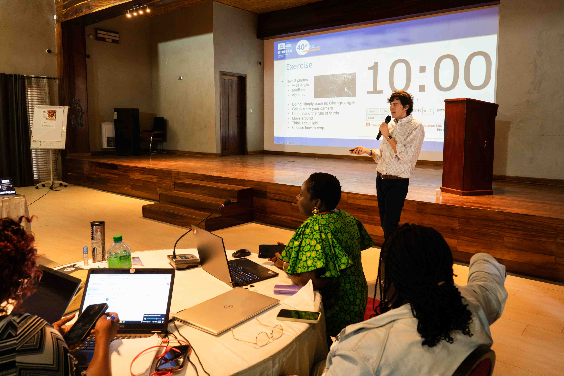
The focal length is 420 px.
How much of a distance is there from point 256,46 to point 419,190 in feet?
20.6

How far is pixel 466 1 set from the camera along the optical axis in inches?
263

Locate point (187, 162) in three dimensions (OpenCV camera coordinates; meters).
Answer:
(-1.83, -0.49, 8.18)

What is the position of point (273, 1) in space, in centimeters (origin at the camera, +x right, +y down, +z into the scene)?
(-18, -378, 859)

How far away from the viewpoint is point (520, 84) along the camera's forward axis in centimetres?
612

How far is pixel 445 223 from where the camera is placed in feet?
13.3

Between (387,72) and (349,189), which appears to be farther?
(387,72)

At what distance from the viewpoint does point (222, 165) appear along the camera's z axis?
761cm

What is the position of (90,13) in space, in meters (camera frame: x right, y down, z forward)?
(-3.66, -3.32, 8.09)

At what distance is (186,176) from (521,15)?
5.44 m

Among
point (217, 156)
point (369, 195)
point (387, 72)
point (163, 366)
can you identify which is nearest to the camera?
point (163, 366)

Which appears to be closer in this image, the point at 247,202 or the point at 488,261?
the point at 488,261

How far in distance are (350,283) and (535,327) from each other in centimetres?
170

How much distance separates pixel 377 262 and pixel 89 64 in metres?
8.21

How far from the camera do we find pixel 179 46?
9.73 metres

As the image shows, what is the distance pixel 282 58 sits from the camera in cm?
958

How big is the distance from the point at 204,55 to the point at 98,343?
8.75 metres

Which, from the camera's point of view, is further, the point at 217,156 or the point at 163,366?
the point at 217,156

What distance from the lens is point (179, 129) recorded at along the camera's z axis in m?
10.1

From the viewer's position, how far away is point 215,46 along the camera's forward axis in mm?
8938

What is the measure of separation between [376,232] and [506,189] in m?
2.13

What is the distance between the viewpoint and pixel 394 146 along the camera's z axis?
3432mm

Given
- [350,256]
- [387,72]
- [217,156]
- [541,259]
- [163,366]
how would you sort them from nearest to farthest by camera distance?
[163,366], [350,256], [541,259], [387,72], [217,156]
